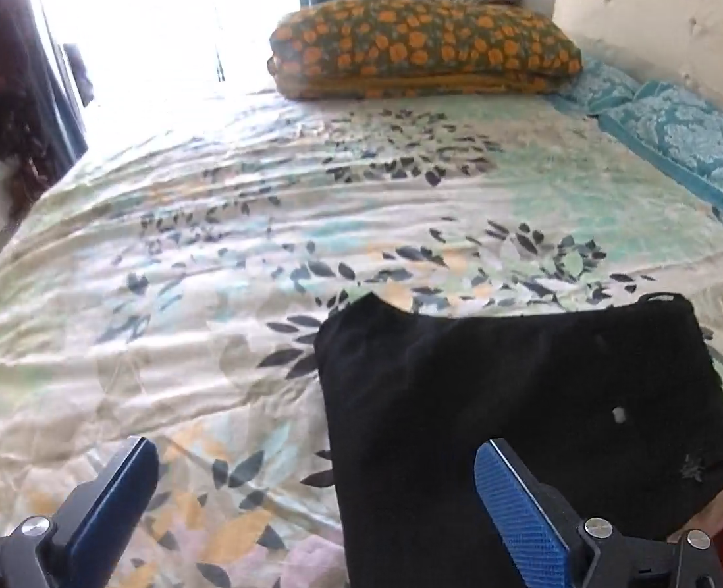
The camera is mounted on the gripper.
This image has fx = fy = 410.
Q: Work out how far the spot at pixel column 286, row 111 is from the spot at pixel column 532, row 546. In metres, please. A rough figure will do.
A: Roughly 1.10 m
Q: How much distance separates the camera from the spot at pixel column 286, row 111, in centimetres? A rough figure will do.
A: Roughly 100 cm
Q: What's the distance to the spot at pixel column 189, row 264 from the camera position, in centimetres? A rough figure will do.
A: Roughly 48 cm
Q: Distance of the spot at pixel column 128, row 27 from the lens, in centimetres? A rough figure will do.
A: Roughly 221 cm
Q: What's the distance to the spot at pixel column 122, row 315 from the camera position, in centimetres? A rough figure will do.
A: Roughly 42 cm
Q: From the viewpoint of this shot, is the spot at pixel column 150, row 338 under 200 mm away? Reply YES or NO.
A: NO
